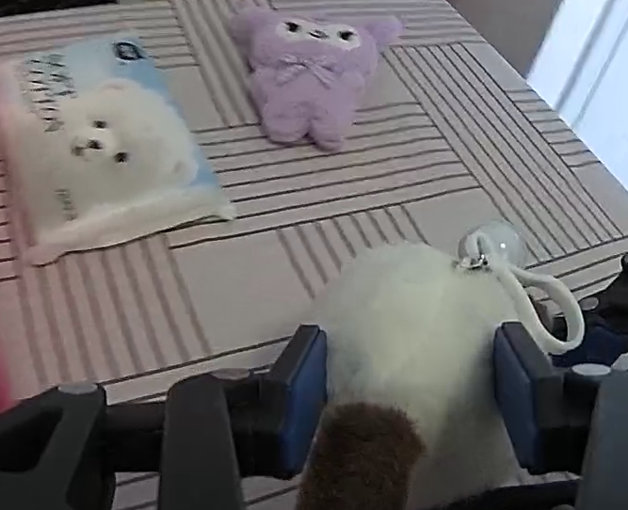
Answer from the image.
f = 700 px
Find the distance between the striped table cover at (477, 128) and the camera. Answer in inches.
16.9in
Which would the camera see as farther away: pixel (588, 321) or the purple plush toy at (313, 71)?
The purple plush toy at (313, 71)
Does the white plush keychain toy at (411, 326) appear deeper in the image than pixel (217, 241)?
Nope
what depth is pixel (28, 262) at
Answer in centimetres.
30.0cm
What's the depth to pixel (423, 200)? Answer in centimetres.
37.7cm
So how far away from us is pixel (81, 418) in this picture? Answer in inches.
3.6in
